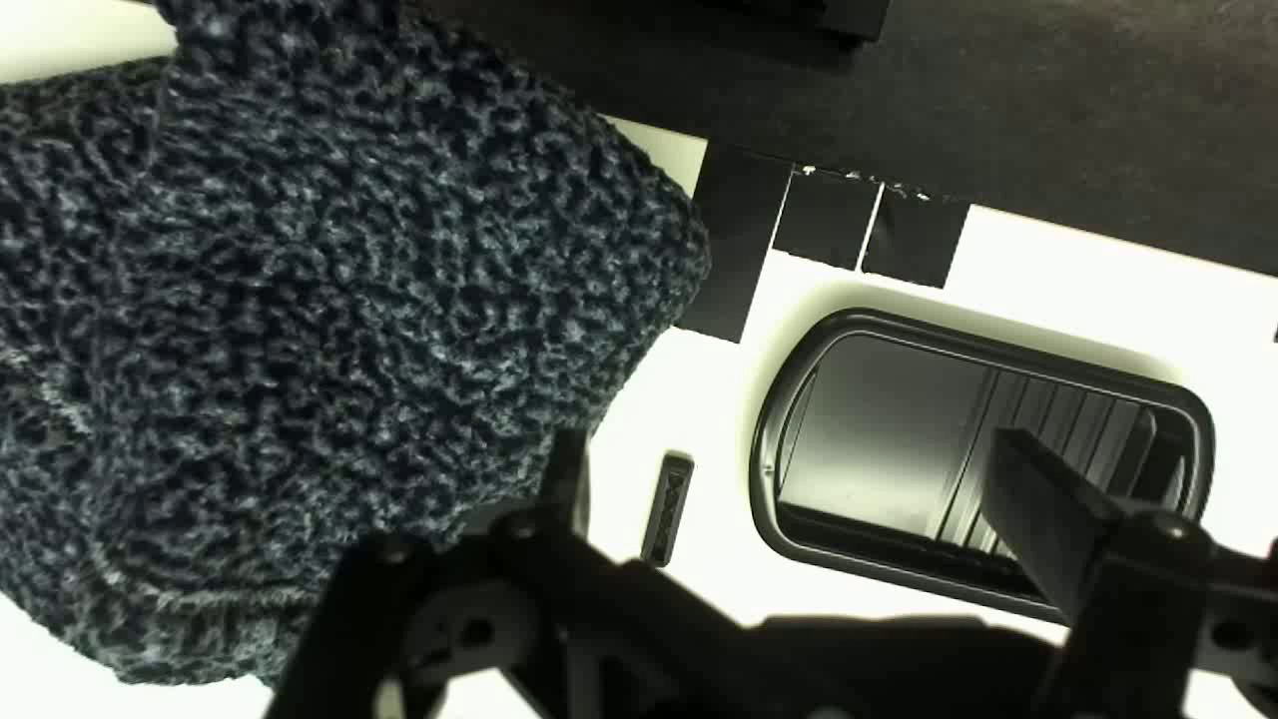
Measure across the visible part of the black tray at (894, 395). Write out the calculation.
Actual size ≈ 14.7 cm
Edge pixels: (949, 594), (1009, 345)
Apparent size = √((1009 − 949)² + (594 − 345)²) = 256 px
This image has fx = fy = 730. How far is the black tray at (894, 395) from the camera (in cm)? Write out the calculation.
Depth = focal length × actual size / apparent size = 730 × 14.7 / 256 = 41.9 cm
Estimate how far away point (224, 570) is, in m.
0.288
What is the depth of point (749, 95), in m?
1.130
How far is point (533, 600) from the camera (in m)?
0.104
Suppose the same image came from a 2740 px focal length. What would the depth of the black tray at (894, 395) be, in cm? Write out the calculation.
Depth = focal length × actual size / apparent size = 2740 × 14.7 / 256 = 157.3 cm
